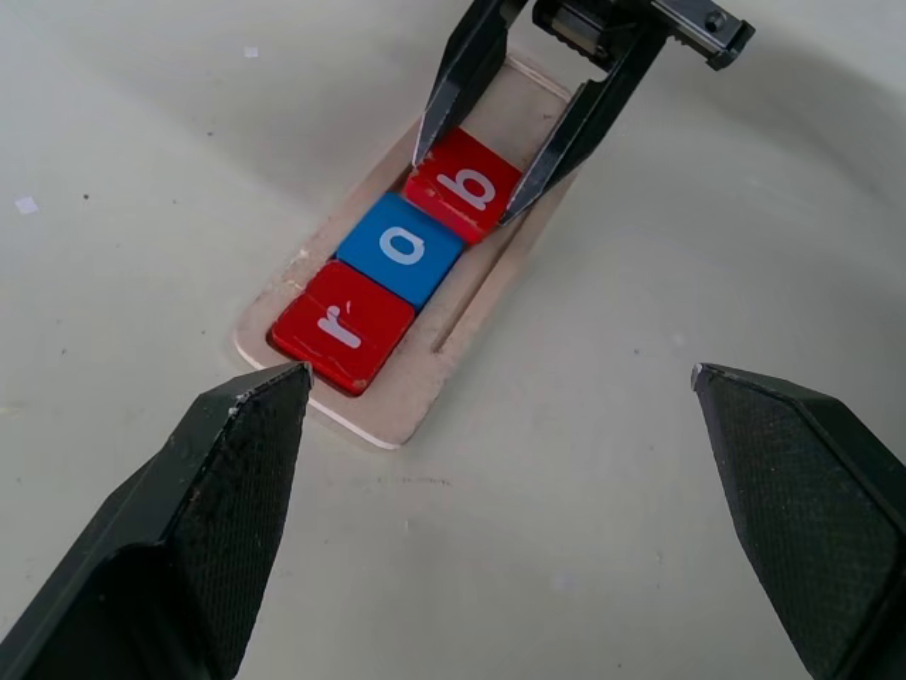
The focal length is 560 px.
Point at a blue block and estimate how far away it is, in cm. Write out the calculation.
Pixel: (398, 247)
Edge pixels: (359, 221), (443, 276)
Span in pixels = √((443 - 359)² + (276 - 221)²) = 100 px
Actual span ≈ 3.1 cm
Distance = focal length · actual span / span in pixels = 560 · 3.1 / 100 = 17.4 cm
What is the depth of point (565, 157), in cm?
17.5
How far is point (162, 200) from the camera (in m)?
0.173
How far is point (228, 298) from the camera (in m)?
0.166
